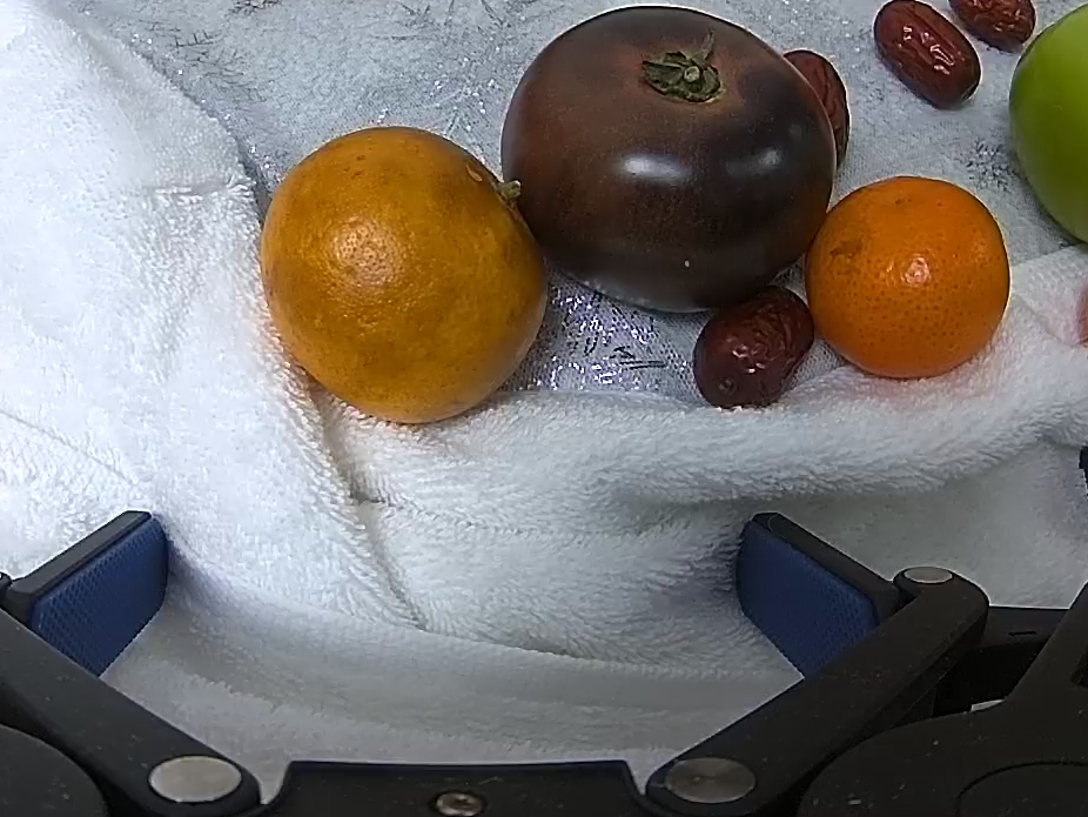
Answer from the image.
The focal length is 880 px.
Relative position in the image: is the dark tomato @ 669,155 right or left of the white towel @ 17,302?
right
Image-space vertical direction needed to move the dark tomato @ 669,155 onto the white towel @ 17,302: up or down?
down
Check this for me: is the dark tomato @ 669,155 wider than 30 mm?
yes
